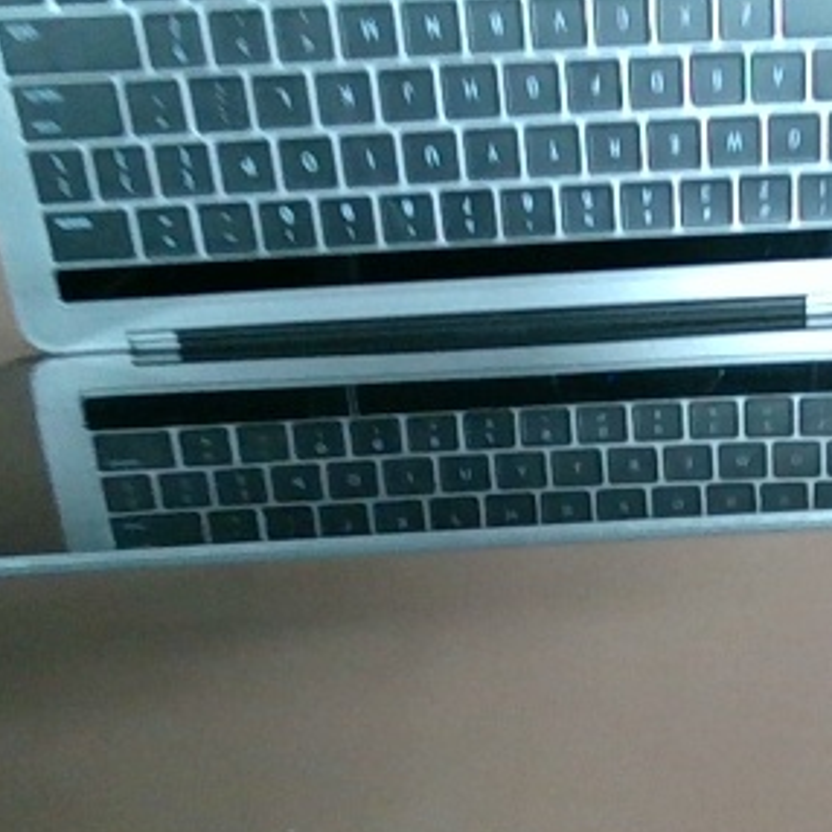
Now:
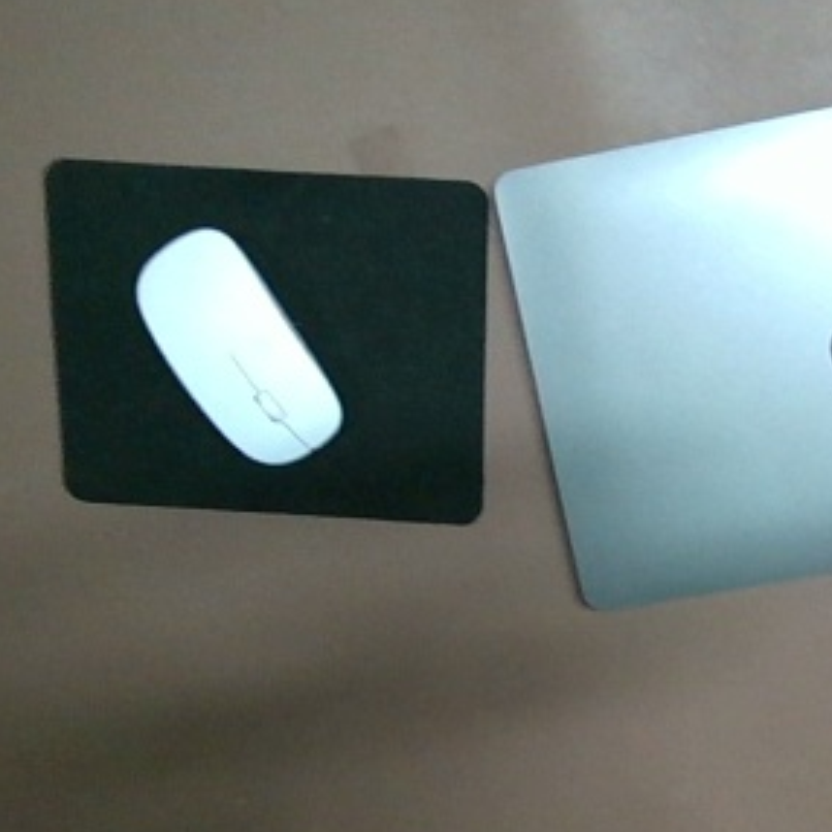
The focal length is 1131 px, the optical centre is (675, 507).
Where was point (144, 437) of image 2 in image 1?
out of view
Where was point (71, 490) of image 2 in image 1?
out of view
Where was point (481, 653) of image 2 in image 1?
out of view
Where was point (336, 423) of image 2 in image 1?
out of view
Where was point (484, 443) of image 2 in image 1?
out of view
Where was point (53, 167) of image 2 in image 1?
out of view
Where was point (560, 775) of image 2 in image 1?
[5, 590]
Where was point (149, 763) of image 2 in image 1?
out of view
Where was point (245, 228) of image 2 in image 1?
out of view
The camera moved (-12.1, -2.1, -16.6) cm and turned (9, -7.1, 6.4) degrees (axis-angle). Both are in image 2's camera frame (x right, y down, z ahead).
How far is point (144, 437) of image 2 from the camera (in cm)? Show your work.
Same point in image 1: out of view, so can't triangulate
Depth ~ 54.1 cm
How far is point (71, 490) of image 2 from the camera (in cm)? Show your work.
Same point in image 1: out of view, so can't triangulate
Depth ~ 54.8 cm
